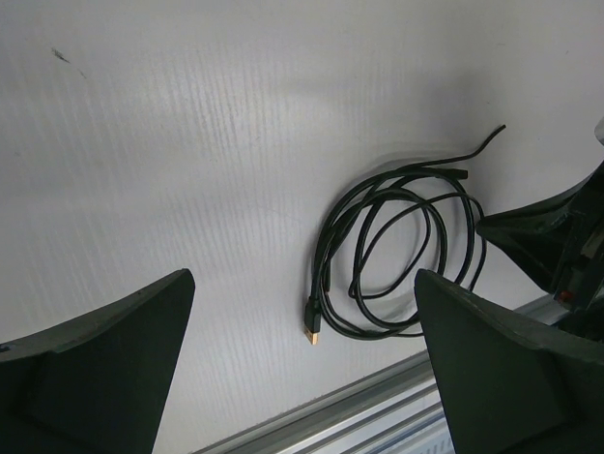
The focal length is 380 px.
Seen from the camera, pixel 230,352 lies further off than pixel 16,42 by about 4 inches.
The z-distance from the camera to pixel 90,352 is 3 inches.
From the lens, pixel 191,412 is about 11 inches away.
The depth of pixel 234,380 is 11 inches.
The camera is separated from pixel 583,300 by 10 inches.
The distance from pixel 568,381 to pixel 583,300 is 10 inches.
